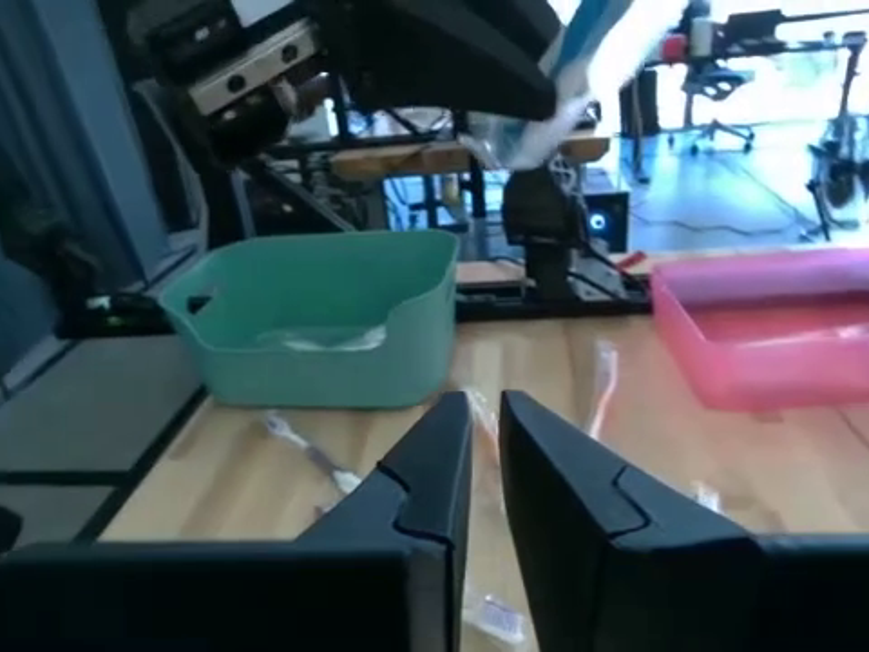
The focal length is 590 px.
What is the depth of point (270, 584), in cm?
3.4
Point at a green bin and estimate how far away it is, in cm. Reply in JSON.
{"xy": [319, 332], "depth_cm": 69.2}
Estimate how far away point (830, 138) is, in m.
3.09
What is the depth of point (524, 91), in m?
0.17
